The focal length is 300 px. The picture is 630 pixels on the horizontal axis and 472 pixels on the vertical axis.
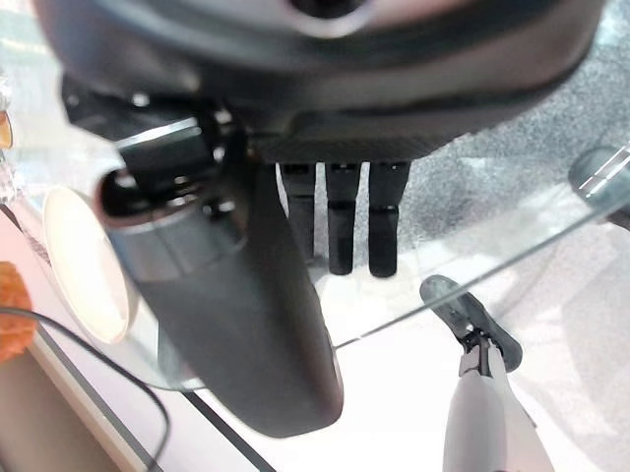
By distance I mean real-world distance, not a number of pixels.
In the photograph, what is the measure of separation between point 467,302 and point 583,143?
0.272 metres

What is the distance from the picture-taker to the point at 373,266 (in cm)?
16.5

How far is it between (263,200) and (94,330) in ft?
1.283

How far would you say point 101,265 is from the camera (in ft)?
0.999

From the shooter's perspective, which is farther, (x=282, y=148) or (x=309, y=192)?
(x=309, y=192)

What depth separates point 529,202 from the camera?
1.423 ft

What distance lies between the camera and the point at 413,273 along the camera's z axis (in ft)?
1.795

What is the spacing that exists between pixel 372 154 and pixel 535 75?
3.3 centimetres

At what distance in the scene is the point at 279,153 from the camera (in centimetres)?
6.2

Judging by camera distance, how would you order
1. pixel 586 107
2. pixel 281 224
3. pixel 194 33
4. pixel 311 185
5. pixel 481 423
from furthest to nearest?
pixel 586 107 > pixel 481 423 > pixel 311 185 > pixel 281 224 > pixel 194 33

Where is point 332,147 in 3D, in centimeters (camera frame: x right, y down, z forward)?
(0.4, -2.1, 6.4)

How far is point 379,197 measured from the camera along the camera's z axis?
0.147 metres

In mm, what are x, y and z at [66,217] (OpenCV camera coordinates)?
(-259, -29, 307)

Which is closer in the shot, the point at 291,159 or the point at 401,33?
the point at 401,33

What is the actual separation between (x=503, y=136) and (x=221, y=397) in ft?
1.671

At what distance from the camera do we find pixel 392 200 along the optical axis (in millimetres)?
147

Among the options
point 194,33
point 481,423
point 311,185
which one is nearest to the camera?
point 194,33

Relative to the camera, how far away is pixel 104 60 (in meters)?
0.040

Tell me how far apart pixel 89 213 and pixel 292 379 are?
314 millimetres

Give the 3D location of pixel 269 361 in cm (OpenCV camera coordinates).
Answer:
(-0.9, 2.3, 5.8)

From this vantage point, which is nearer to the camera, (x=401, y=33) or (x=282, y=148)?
(x=401, y=33)

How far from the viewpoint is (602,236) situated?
39.7 cm

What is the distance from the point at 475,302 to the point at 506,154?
237 mm
